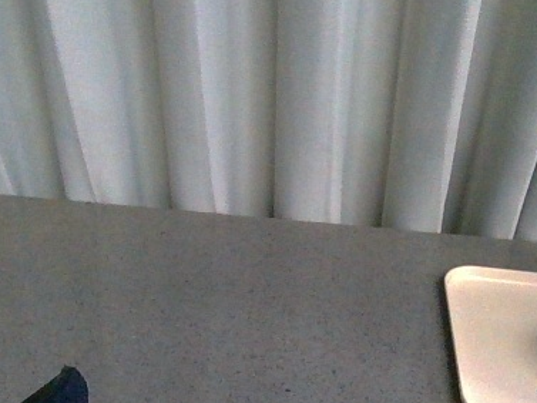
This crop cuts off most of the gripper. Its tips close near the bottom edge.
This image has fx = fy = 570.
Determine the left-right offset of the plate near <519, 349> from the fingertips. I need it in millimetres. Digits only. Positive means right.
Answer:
215
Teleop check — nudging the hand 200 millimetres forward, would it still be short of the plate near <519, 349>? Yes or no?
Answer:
yes
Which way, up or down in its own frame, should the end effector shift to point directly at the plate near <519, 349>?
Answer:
down
